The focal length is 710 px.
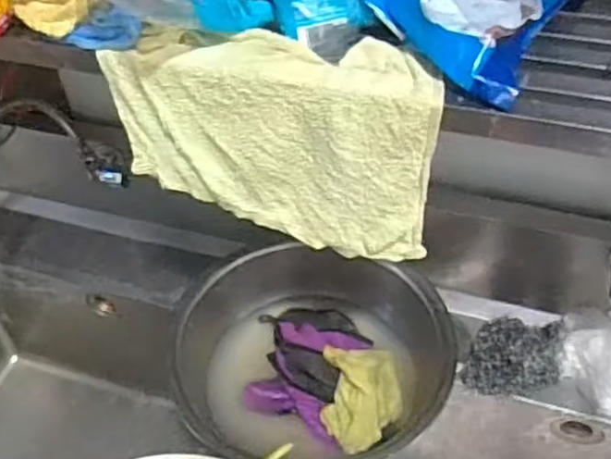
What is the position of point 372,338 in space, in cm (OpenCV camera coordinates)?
(9.0, 14.7, 95.9)

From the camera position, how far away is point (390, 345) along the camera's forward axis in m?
0.93

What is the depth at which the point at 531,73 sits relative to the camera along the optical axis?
54.8 cm

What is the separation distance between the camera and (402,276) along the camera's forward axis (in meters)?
0.92

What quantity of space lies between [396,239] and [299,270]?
0.35m

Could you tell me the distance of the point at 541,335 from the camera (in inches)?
36.52

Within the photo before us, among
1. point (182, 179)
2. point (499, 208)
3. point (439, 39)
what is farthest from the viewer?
point (499, 208)

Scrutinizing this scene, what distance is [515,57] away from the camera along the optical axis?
0.55m

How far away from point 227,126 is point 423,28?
0.18m

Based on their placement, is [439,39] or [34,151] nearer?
[439,39]

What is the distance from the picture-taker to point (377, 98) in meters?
0.54

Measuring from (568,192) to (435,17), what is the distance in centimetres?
53.7

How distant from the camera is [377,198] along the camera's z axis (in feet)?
1.98

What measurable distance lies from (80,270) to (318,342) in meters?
0.41

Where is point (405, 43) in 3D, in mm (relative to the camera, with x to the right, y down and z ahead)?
(79, -146, 558)

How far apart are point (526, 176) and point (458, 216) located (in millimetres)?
109

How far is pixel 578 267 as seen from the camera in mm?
1012

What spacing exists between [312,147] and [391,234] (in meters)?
0.11

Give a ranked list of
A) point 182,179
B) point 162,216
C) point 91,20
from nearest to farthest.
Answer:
point 91,20 → point 182,179 → point 162,216

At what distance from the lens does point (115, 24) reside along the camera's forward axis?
1.923 ft

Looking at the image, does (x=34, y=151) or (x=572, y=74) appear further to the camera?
(x=34, y=151)

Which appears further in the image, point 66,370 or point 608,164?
point 66,370

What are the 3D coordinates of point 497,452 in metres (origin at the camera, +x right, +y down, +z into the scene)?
(0.293, 0.341, 1.085)
